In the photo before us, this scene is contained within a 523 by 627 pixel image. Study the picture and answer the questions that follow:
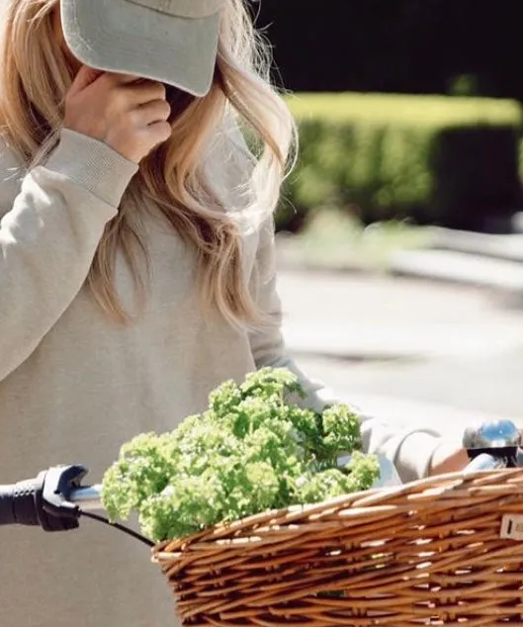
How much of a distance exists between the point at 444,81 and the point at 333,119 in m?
5.54

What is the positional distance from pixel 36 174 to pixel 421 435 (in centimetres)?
56

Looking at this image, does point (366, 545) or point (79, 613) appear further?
point (79, 613)

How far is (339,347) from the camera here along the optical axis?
498 inches

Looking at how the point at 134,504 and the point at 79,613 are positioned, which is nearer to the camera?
the point at 134,504

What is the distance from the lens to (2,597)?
2175 millimetres

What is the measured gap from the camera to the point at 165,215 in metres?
2.32

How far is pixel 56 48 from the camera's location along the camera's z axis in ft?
7.26

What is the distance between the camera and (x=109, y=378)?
2.21 m

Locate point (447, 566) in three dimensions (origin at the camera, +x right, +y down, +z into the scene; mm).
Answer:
(167, 227, 1669)

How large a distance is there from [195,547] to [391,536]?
0.19 metres

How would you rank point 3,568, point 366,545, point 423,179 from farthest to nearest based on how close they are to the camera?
1. point 423,179
2. point 3,568
3. point 366,545

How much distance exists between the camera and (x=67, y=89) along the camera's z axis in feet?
7.31

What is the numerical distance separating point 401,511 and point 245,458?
0.59 ft

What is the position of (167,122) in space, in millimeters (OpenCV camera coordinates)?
(-114, -232, 2227)

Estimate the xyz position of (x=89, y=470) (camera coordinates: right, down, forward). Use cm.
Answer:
(-20, 18, 217)

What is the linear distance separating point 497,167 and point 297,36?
6.73 m

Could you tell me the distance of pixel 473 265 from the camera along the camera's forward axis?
16331mm

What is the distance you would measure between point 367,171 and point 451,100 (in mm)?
1420

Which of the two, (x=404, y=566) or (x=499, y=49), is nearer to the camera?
(x=404, y=566)

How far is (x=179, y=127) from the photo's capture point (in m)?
2.29

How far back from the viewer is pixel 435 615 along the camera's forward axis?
1692 mm

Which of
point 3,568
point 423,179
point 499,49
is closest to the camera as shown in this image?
point 3,568
